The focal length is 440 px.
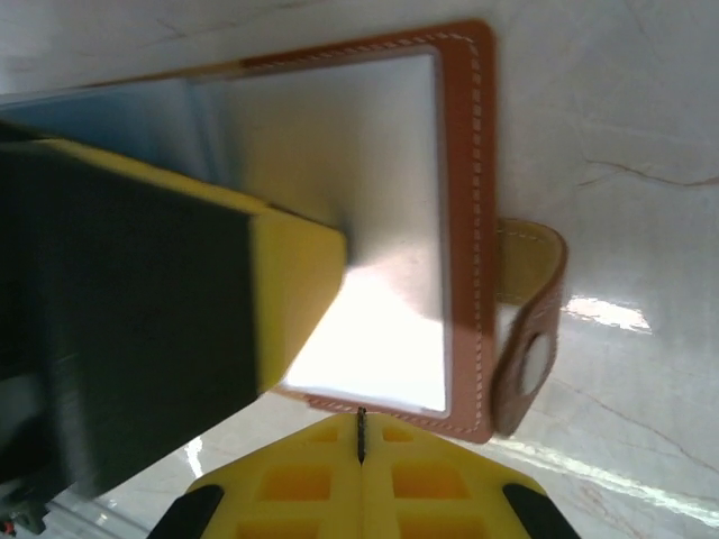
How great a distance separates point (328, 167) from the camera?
11.2 centimetres

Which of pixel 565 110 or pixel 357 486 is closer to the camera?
pixel 357 486

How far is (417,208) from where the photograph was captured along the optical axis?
108 millimetres

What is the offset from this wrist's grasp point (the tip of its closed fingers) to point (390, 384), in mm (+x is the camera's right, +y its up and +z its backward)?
(10, 0, -43)

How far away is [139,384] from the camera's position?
0.072 meters

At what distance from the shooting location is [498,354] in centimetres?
11.6

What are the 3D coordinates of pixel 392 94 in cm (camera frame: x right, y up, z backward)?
(0.9, 3.9, -9.8)

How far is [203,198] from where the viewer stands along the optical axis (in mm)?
71

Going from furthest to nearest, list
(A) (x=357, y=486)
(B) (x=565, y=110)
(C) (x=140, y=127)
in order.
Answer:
(C) (x=140, y=127) > (B) (x=565, y=110) > (A) (x=357, y=486)

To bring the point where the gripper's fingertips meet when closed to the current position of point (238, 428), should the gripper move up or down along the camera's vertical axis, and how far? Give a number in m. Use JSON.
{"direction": "down", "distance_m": 0.029}

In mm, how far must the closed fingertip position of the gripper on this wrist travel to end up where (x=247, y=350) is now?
32

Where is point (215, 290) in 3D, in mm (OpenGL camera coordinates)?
(-23, -3, -74)

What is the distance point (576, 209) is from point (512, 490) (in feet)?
0.198

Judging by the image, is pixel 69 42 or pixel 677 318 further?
pixel 69 42

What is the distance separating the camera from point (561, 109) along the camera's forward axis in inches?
3.42

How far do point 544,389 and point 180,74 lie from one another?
0.420ft

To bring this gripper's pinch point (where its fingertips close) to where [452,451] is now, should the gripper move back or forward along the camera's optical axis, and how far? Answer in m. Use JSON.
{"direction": "back", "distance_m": 0.022}

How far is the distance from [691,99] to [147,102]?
119 mm

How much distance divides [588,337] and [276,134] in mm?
92

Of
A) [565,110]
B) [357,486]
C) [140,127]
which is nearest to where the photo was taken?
[357,486]

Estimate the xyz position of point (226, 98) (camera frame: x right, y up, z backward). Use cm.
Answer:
(-3.3, 4.5, -11.5)

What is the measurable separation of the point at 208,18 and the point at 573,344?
0.120 metres

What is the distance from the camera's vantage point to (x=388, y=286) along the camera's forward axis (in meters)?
0.121

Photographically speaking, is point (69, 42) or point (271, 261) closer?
point (271, 261)

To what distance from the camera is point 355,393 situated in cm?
14.3

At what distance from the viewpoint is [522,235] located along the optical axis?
0.100 meters
